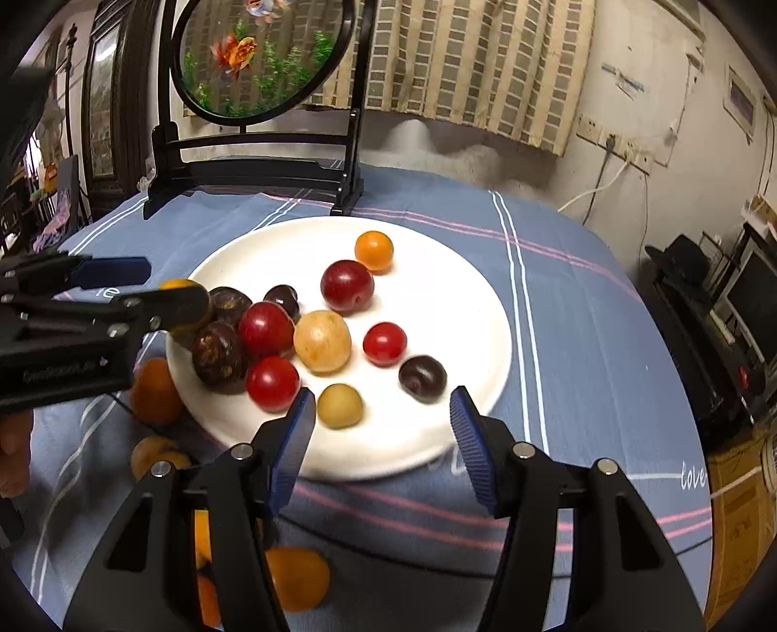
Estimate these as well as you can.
**Across the image, toward the small brownish-yellow fruit at (311, 569), which way does the white plate at (451, 317) need to go? Left or right?**
left

**With the camera as the reference point, is the small brownish-yellow fruit at (311, 569) farther or closer than the pale round fruit at (322, 336)?**
closer

**Answer down or up: on screen, which way is the white plate at (451, 317) from the small brownish-yellow fruit at (311, 569)?**
up

